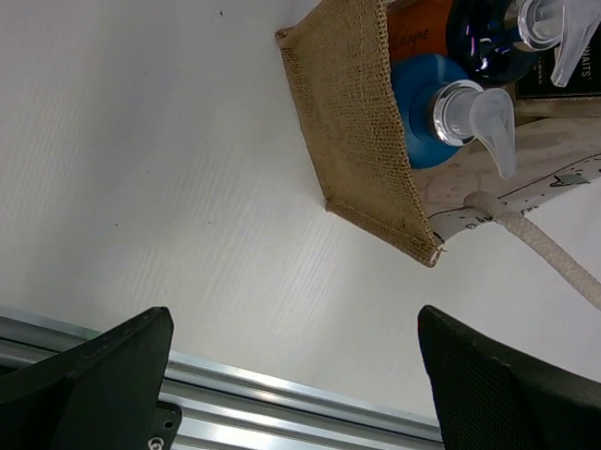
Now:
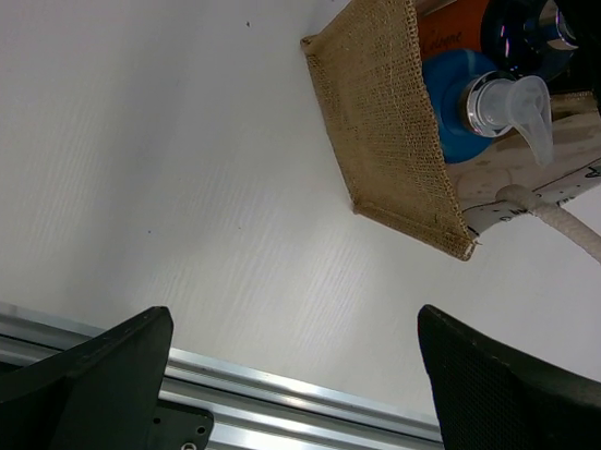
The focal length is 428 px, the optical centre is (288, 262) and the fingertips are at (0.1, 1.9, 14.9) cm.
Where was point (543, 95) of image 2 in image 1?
[507, 108]
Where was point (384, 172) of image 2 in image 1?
[354, 173]
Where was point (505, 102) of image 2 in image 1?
[469, 114]
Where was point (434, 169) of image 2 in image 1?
[401, 176]
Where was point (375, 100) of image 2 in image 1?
[346, 102]
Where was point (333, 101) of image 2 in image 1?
[306, 98]
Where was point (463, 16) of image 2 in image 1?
[430, 14]
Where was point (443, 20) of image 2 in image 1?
[412, 15]
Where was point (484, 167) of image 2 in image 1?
[455, 169]
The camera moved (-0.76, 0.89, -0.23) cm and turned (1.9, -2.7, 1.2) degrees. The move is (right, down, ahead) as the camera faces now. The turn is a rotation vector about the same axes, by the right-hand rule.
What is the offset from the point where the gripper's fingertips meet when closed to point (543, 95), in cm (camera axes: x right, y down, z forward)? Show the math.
Same point in image 1: (507, 108)
Lens distortion: small
Without the rotation = (507, 108) rotated by (-1.9, 2.7, -1.2) degrees = (527, 115)
Shift in y = 115 - 95 = 20 px
Pixels from centre = 115 - 262 = -147 px
Depth = (focal length * move down - pixels from centre * move ahead) / shift = (428 * 0.89 - (-147) * (-0.23)) / 20 = (380.92 - 33.81) / 20 = 347.11 / 20 = 17.4 cm
Right of the camera ~ 10.6 cm
Down from the camera ~ -6.9 cm
From the fingertips = (right, down, depth) - fingertips = (10.6, -6.9, 17.4) - (0.1, 1.9, 14.9) = (10.5, -8.8, 2.5) cm
If I closed now, would that point be between the fingertips? no
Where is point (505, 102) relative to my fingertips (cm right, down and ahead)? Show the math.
Same point in image 1: (469, 114)
Lens distortion: small
Without the rotation = (469, 114) rotated by (-1.9, 2.7, -1.2) degrees = (488, 123)
Shift in y = 123 - 102 = 21 px
Pixels from centre = 123 - 262 = -139 px
Depth = (focal length * move down - pixels from centre * move ahead) / shift = (428 * 0.89 - (-139) * (-0.23)) / 21 = (380.92 - 31.97) / 21 = 348.95 / 21 = 16.6 cm
Right of the camera = (x - centre x) * depth / focal length = (505 - 288) * 16.6 / 428 = 8.4 cm
Down from the camera = (y - centre y) * depth / focal length = (102 - 262) * 16.6 / 428 = -6.2 cm
From the fingertips = (right, down, depth) - fingertips = (8.4, -6.2, 16.6) - (0.1, 1.9, 14.9) = (8.3, -8.1, 1.7) cm
If I closed now, would that point be between the fingertips? no
